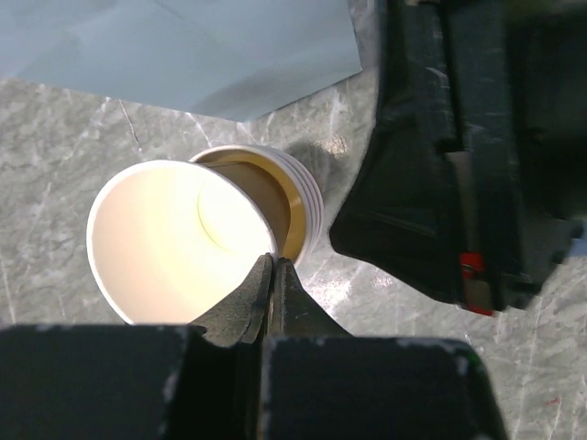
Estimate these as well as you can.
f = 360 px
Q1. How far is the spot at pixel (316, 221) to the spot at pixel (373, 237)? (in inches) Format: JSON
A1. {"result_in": 2.6}

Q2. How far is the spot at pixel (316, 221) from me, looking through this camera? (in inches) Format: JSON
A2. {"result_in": 8.5}

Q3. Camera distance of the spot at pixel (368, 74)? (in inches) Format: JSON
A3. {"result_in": 11.5}

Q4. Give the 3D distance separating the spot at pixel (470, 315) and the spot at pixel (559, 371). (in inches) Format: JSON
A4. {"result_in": 3.4}

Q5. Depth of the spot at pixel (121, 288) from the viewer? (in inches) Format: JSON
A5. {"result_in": 6.6}

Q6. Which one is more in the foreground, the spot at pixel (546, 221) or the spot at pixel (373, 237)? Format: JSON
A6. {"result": "spot at pixel (546, 221)"}

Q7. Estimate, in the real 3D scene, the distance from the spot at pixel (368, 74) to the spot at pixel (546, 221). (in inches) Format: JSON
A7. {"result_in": 9.3}

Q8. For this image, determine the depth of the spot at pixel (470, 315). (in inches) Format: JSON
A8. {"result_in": 12.4}

